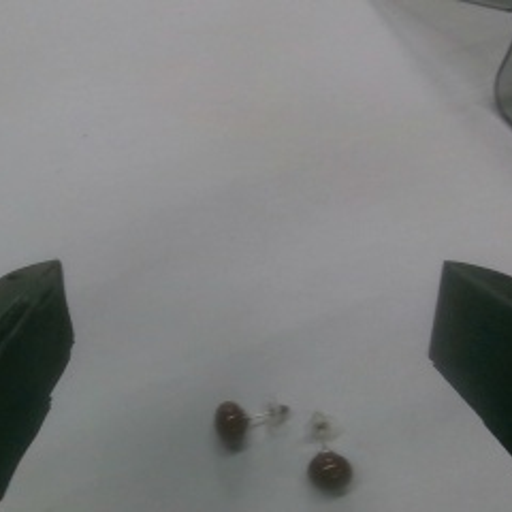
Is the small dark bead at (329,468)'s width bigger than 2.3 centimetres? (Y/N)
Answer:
N.
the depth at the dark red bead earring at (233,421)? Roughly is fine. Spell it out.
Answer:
Thirteen centimetres.
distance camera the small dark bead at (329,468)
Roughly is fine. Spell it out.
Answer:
Thirteen centimetres.
